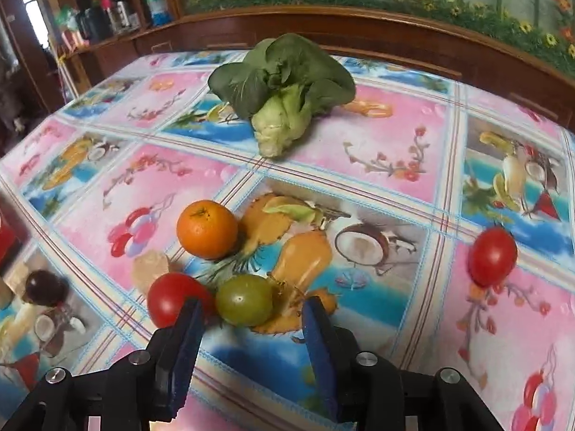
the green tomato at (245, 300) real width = 2.8 cm.
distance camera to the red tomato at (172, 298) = 12.5 cm.
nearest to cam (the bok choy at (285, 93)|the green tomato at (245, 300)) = The green tomato.
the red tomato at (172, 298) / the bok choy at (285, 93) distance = 16.8 cm.
